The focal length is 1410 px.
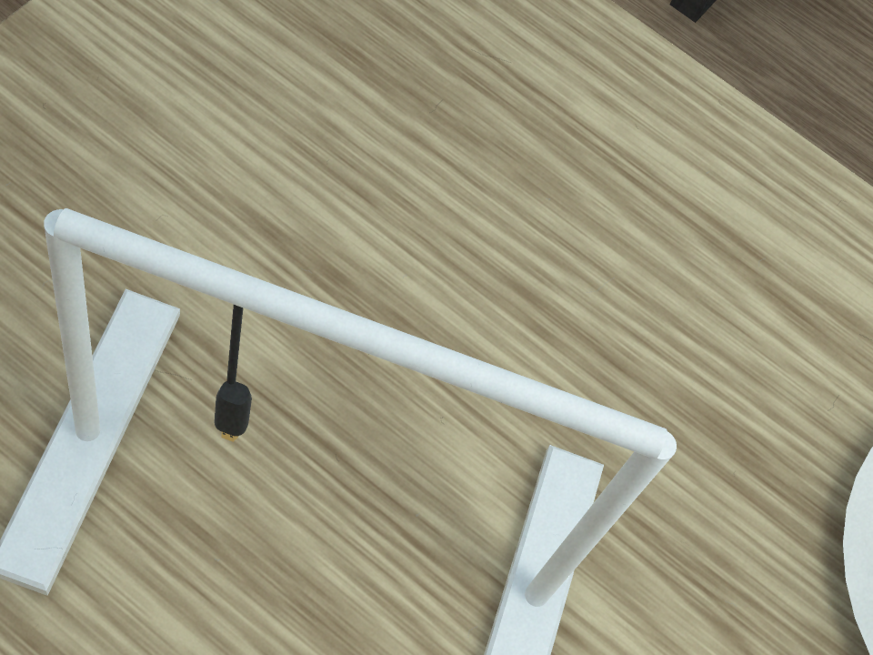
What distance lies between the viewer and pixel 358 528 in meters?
0.707

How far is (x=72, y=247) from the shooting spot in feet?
1.723

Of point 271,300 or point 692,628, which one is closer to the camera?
point 271,300

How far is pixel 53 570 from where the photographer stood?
66.1 cm

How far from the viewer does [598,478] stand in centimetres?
72.9

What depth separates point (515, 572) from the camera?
2.289 feet

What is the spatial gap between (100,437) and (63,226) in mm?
204

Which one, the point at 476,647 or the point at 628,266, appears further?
the point at 628,266

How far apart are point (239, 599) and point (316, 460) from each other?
0.082m

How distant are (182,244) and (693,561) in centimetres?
31.8

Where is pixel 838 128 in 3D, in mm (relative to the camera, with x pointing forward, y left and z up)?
(2022, -576, 284)

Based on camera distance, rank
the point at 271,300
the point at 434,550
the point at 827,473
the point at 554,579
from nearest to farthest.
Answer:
the point at 271,300, the point at 554,579, the point at 434,550, the point at 827,473

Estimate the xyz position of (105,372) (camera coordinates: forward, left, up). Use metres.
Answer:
(0.708, 0.166, -0.023)

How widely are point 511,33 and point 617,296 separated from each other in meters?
0.186

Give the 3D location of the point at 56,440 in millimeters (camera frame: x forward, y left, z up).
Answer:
(688, 185, -55)

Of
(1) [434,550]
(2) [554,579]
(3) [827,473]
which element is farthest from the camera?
(3) [827,473]

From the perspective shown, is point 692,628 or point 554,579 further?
point 692,628

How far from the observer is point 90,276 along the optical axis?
29.29 inches

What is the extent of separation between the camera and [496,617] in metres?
0.690

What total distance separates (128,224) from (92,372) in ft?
0.502

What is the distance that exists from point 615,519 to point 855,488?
221 millimetres

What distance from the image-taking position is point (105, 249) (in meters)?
0.513

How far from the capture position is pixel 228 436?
62.1 cm
